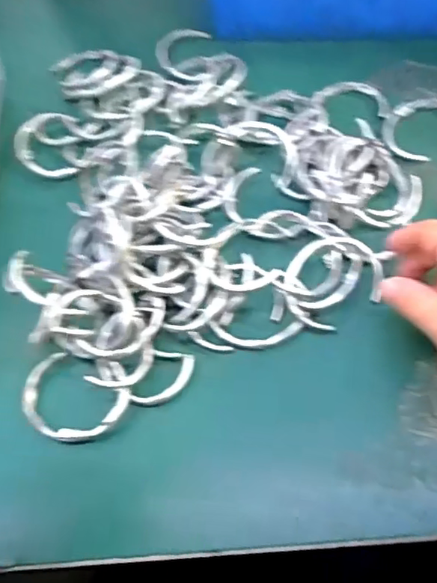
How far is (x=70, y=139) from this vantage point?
45.5 centimetres

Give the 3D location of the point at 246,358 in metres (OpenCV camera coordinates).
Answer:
(0.019, 0.043, 0.356)

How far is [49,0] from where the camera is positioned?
21.96 inches

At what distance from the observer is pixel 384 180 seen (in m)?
0.398

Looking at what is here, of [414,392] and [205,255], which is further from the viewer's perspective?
[205,255]

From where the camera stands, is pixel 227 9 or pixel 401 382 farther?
pixel 227 9

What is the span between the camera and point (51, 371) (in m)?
0.367

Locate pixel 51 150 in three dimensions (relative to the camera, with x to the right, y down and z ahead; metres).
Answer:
(-0.136, -0.115, 0.463)

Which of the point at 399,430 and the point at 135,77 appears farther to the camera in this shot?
the point at 135,77

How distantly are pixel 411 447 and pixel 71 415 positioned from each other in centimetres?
21.4

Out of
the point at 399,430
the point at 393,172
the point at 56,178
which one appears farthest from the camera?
the point at 56,178

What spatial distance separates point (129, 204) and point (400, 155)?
0.205 meters

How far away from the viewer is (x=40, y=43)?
0.534 meters

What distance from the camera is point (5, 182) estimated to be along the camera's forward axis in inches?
17.74

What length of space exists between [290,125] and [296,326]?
6.52 inches

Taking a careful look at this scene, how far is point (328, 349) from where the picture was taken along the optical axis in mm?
351

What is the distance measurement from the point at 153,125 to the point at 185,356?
21.5 cm

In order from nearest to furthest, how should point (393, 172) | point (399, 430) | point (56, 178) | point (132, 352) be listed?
1. point (399, 430)
2. point (132, 352)
3. point (393, 172)
4. point (56, 178)

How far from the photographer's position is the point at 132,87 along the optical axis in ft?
1.551

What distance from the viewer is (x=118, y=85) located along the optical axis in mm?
469

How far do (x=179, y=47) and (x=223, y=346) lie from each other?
295mm

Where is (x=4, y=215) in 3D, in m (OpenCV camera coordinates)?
(-0.164, -0.058, 0.438)

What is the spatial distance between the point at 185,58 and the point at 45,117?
5.29 inches
